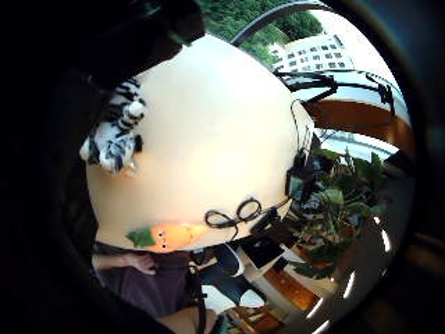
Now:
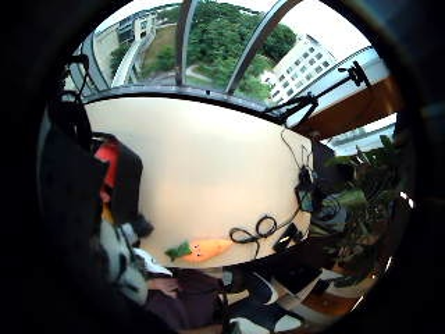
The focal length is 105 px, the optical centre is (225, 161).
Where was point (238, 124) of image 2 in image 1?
[244, 70]
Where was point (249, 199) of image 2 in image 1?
[237, 177]
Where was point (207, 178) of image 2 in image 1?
[181, 140]
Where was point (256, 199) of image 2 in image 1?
[245, 178]
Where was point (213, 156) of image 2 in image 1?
[196, 106]
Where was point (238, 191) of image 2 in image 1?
[224, 164]
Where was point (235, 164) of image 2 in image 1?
[228, 126]
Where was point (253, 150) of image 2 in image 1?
[256, 112]
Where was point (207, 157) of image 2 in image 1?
[186, 107]
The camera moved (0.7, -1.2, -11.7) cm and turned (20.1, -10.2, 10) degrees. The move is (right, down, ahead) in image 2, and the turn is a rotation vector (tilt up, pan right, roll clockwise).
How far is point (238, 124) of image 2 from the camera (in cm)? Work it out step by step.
Same point in image 1: (244, 70)
Lens distortion: too large to triangulate
Depth ≈ 37.6 cm
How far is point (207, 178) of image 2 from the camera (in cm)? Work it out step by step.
Same point in image 1: (181, 140)
Lens distortion: small
With the camera's turn undone = (181, 140) rotated by (-20.1, 10.2, -10) degrees = (202, 183)
Shift in x = 202 - 207 = -5 px, too small to triangulate
Depth ≈ 31.8 cm
